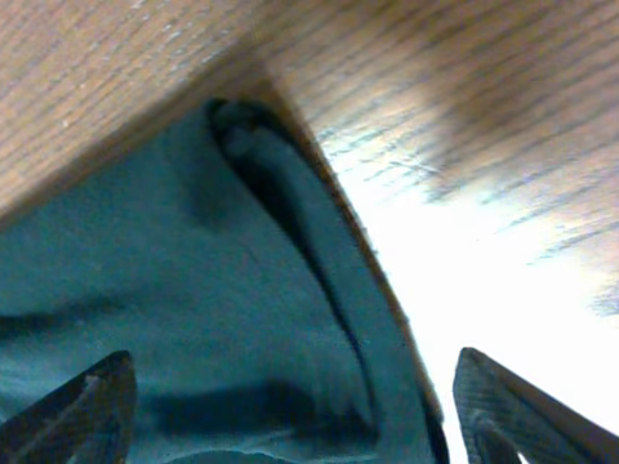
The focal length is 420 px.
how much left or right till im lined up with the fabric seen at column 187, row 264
3.4 cm to the left
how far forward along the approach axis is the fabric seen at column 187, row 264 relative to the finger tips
4.9 cm
